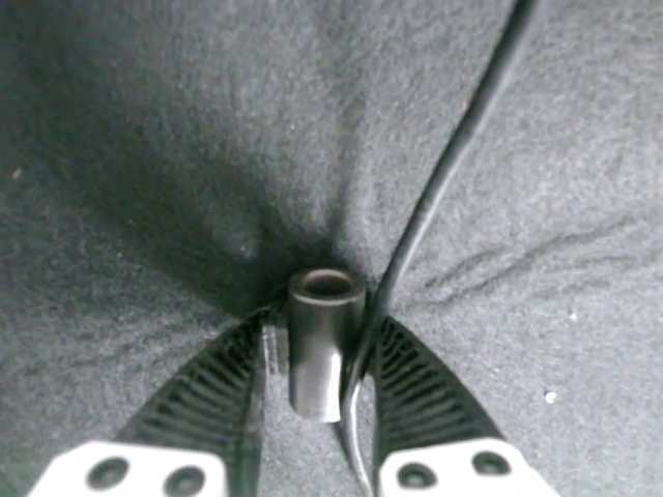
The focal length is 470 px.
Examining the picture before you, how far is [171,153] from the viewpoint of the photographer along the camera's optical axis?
0.10m

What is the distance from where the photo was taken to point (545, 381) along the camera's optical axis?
127mm

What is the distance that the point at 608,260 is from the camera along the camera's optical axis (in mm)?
113

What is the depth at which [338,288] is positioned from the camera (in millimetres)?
113

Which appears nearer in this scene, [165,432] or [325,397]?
[165,432]

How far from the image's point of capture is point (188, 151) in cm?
10.4

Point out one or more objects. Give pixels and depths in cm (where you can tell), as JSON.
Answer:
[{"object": "black cable", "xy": [445, 176]}, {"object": "black sleeve", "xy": [323, 343], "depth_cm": 10.8}]

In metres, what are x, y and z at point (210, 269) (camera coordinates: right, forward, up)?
(-0.029, 0.115, -0.007)

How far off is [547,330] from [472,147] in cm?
5.3

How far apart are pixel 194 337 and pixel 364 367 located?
45mm

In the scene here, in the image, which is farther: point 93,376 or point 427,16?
point 93,376

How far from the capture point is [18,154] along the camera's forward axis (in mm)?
105

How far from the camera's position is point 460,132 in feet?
0.33

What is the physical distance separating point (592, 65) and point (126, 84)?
0.10 meters

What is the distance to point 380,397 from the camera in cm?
9.5

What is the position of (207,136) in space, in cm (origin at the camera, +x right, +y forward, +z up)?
(-2.6, 10.2, 2.3)
